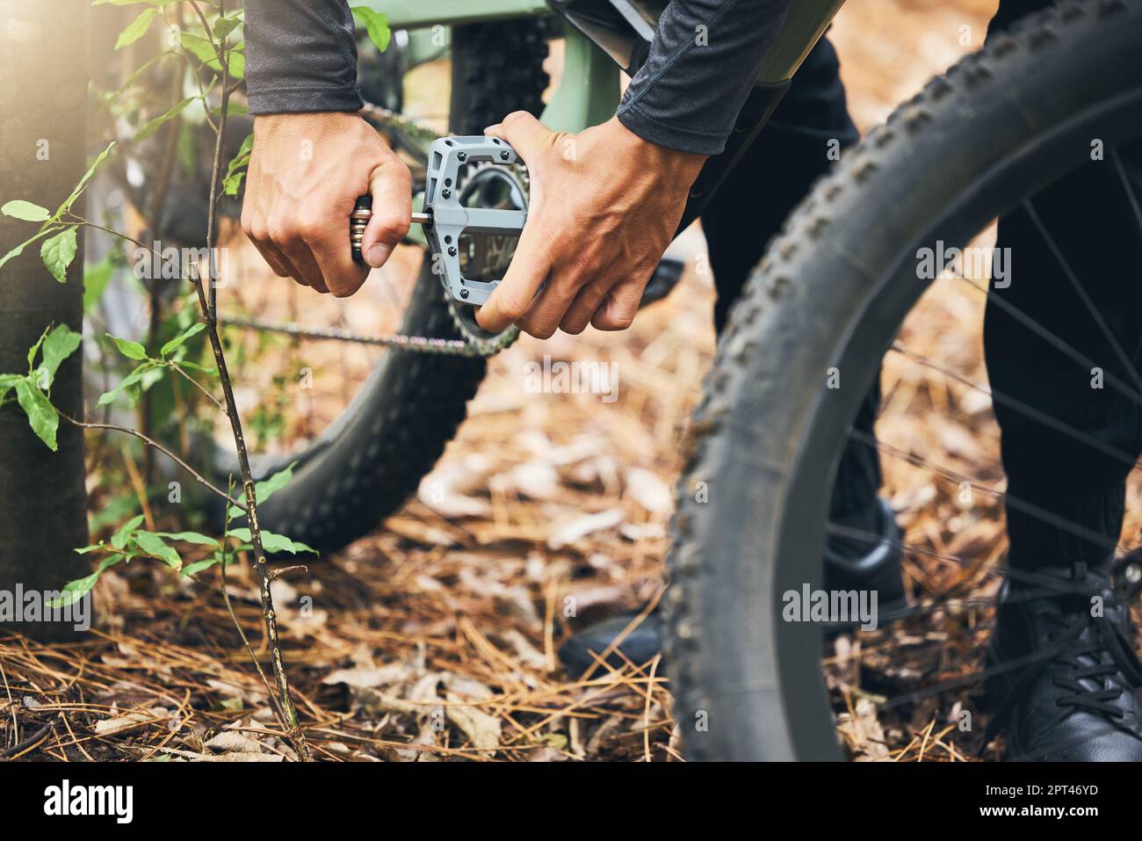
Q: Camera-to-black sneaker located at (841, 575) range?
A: approximately 129.8 cm
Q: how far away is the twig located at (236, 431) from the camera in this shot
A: approximately 104.0 cm
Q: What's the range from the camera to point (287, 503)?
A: approximately 141.5 cm
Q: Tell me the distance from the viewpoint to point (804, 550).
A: approximately 86.4 cm
